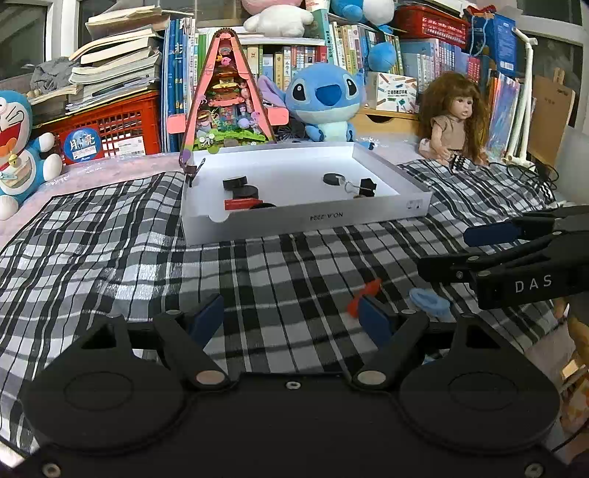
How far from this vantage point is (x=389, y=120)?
601 millimetres

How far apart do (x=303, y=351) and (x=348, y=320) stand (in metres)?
0.044

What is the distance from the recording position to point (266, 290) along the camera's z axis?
221mm

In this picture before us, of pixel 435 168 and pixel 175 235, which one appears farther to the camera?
pixel 435 168

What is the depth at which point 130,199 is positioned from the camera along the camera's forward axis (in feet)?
1.063

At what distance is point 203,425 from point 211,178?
37.9cm

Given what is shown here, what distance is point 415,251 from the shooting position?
270mm

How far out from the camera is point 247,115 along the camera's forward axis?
0.456 m

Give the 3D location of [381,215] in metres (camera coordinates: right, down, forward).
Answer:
(0.104, -0.019, 0.309)

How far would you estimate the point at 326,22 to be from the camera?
19.18 inches

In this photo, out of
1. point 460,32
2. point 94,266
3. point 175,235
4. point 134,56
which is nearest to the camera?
point 94,266

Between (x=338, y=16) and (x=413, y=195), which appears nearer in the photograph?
(x=413, y=195)

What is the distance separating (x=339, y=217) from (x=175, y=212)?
0.195m

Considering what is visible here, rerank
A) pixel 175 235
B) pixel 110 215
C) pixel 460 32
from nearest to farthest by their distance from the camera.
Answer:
pixel 175 235 < pixel 110 215 < pixel 460 32

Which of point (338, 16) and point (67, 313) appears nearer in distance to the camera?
point (67, 313)

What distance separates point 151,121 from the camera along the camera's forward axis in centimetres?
46.5

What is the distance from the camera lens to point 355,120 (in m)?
0.582

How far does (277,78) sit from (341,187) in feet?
1.108

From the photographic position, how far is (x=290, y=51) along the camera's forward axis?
0.511 meters

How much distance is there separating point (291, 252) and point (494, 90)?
79.7 centimetres

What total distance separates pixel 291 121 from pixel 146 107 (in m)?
0.311

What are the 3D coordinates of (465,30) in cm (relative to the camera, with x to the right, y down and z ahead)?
(50.3, -58.5, 51.2)

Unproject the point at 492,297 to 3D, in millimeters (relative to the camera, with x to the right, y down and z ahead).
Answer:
(95, 31, 102)
